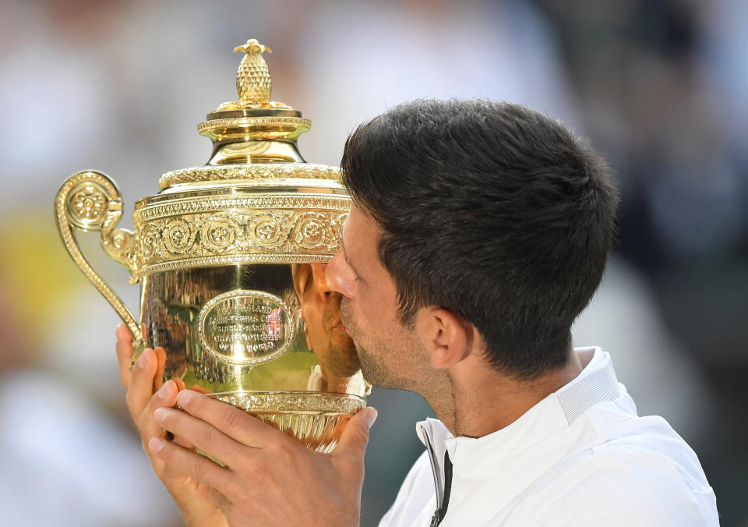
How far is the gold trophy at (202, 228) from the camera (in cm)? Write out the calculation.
Opposite edges: (251, 39), (328, 450)
True size ~ 29.2 cm
Apparent size = sqrt((328 - 251)**2 + (450 - 39)**2) = 418 px
Focal length ~ 8870 px
Depth = focal length * true size / apparent size = 8870 * 29.2 / 418 = 619.6 cm
